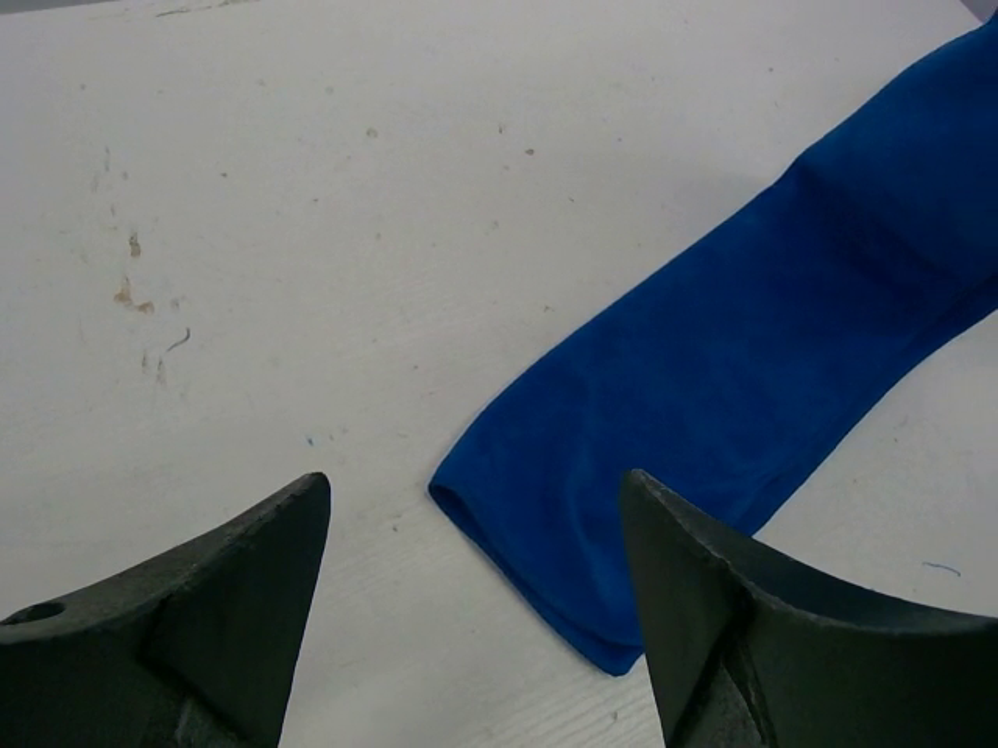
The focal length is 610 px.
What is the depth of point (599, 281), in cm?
38.8
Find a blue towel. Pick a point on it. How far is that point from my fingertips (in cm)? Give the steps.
Where the fingertips would meet: pixel (475, 479), depth ≈ 14.8 cm
Blue towel: pixel (729, 373), depth ≈ 37.0 cm
Ahead = object depth - fingertip depth = 37.0 - 14.8 = 22.2 cm
Right of the fingertips ≈ 14.2 cm
Down from the fingertips ≈ -2.8 cm
Total distance = √(ahead² + right² + down²) = √(22.2² + 14.2² + (-2.8)²) = 26.5 cm
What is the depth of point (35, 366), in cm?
30.3
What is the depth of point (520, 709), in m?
0.281
